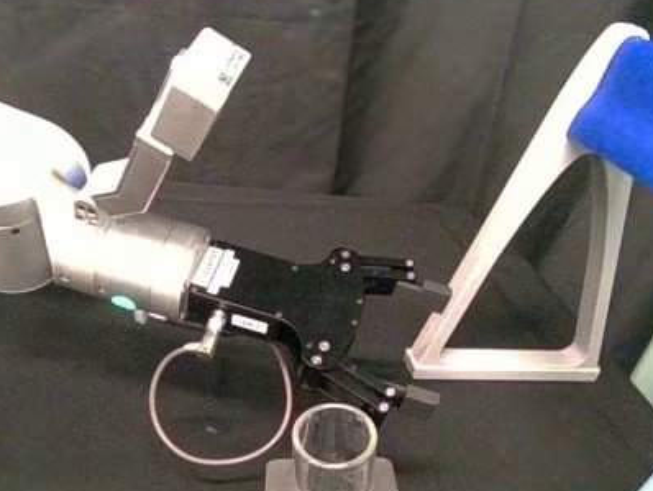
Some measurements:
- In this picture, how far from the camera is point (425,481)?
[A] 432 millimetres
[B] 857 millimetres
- A
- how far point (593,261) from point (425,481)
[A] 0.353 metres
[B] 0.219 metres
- B
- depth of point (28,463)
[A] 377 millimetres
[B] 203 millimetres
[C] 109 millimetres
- A
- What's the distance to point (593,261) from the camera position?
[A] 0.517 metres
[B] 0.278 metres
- A
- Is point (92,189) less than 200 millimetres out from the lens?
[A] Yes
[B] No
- B
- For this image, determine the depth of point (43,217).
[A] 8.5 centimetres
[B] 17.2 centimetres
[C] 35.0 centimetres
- C
